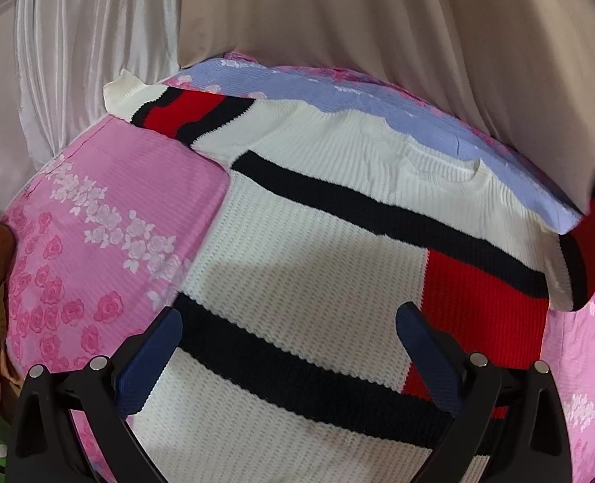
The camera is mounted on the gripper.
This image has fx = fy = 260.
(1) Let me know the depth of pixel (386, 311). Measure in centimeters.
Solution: Pixel (386, 311) sits about 23.0 cm away.
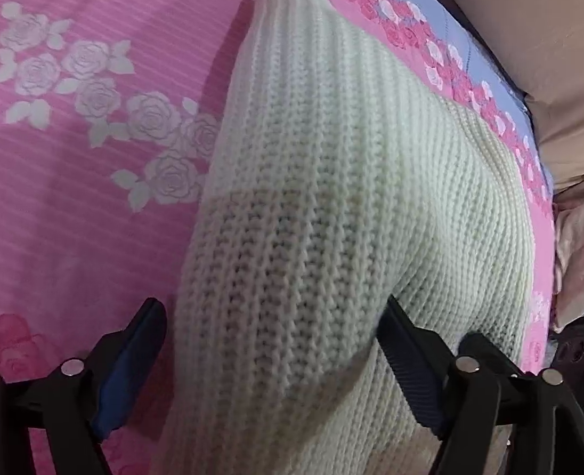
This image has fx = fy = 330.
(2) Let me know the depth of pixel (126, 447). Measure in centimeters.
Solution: Pixel (126, 447) sits about 10.5 cm away.
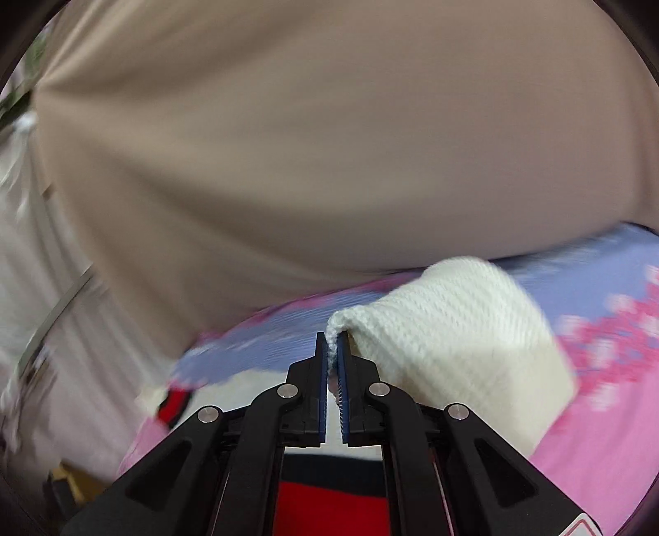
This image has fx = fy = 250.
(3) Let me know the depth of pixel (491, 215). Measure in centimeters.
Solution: Pixel (491, 215) sits about 26.1 cm away.
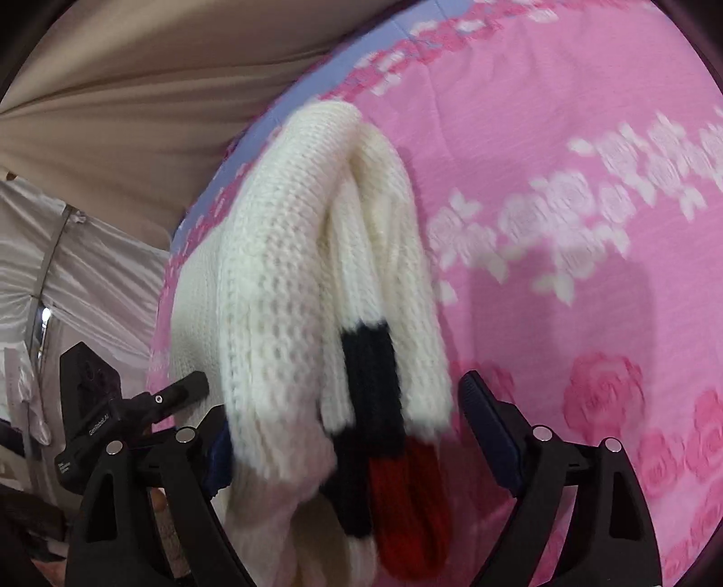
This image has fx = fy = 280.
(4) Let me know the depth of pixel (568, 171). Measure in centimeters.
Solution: Pixel (568, 171) sits about 8.0 cm away.
